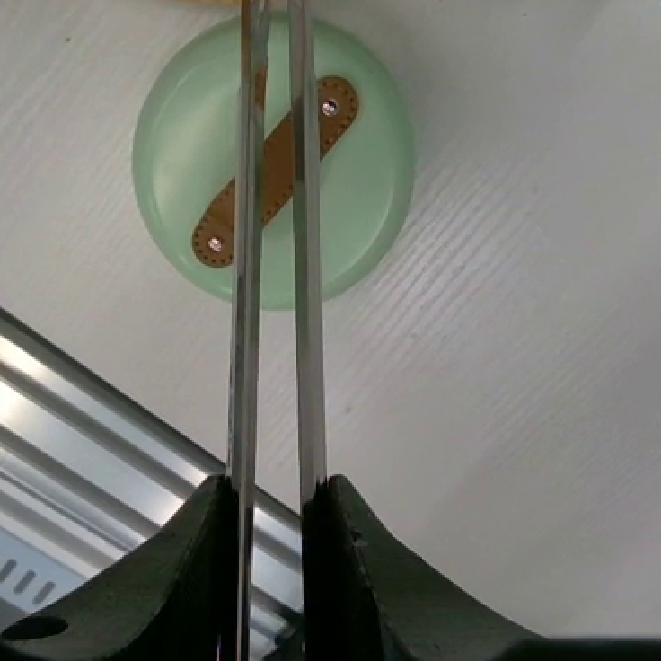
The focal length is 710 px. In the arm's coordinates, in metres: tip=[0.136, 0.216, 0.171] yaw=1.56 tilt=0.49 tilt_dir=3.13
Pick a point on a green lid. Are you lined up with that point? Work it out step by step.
Green lid: at (187, 124)
Spot straight below the gripper: (279, 306)
Error right in the picture ≈ -0.033 m
Error up in the picture ≈ 0.067 m
Picture right, in the arm's axes = (cos(yaw), sin(yaw)) = (cos(1.56), sin(1.56)) = (0.011, 1.000)
Picture up, in the arm's axes = (-sin(yaw), cos(yaw)) = (-1.000, 0.011)
Move = error right · picture right + error up · picture up = -0.033 · (0.011, 1.000) + 0.067 · (-1.000, 0.011) = (-0.067, -0.032) m
New position = tip + move = (0.136, 0.216) + (-0.067, -0.032) = (0.069, 0.184) m
Distance to move = √((-0.067)² + (-0.032)²) = 0.074 m
Lined up (within 0.02 m)? 0.074 ≥ 0.02, so no
